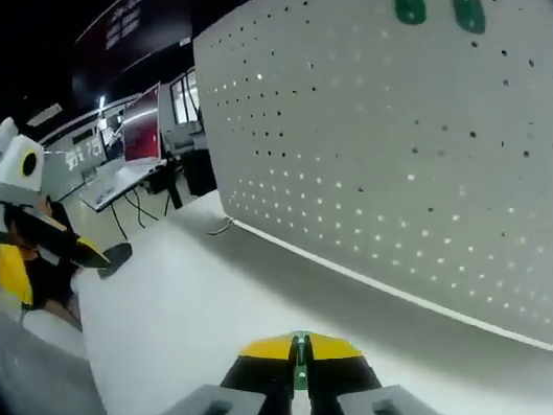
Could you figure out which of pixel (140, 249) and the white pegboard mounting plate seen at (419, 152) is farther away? pixel (140, 249)
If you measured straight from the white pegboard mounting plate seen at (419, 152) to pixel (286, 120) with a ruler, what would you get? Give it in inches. about 5.9 in
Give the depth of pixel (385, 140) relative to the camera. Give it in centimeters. about 17.6 cm
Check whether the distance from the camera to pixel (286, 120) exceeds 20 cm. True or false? true
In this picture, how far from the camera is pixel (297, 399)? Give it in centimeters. about 14.6 cm
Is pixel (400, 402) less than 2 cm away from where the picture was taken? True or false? false
